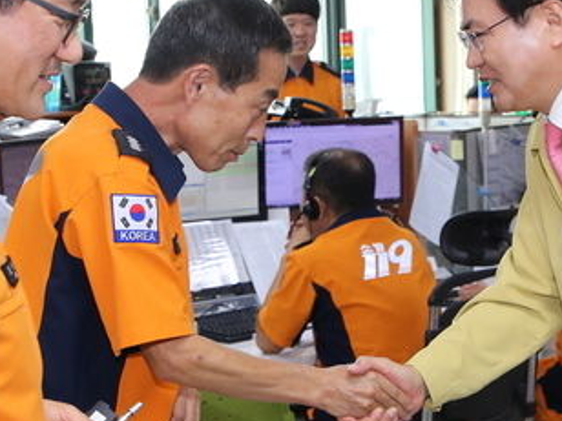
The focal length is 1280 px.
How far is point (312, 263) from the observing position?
3.21 m

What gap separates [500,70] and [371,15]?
888 centimetres

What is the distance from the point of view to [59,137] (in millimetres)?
1862

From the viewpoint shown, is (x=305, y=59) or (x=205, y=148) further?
(x=305, y=59)

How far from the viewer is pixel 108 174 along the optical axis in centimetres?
178

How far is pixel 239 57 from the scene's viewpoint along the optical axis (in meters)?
1.92

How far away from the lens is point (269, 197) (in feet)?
13.3

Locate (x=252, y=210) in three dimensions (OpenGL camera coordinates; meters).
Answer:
(-0.09, 0.00, -3.99)

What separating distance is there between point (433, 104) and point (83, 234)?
9.75 m

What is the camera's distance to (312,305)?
321 cm

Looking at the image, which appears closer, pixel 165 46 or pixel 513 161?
pixel 165 46

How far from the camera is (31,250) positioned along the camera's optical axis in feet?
5.89

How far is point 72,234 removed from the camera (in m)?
1.77

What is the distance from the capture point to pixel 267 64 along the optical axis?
1.97 m

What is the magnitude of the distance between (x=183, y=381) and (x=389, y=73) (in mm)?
9294

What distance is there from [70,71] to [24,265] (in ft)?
15.0

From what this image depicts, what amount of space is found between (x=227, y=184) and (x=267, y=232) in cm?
19

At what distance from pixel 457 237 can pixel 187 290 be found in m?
2.05

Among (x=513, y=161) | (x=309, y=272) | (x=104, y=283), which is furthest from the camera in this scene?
(x=513, y=161)

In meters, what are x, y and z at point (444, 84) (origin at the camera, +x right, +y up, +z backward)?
(1.46, 1.12, -11.34)

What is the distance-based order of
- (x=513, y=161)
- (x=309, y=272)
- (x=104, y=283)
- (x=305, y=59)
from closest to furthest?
(x=104, y=283)
(x=309, y=272)
(x=513, y=161)
(x=305, y=59)

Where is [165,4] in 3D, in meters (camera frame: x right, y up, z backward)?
(-0.78, 1.39, -8.65)

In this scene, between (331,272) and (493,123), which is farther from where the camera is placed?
(493,123)
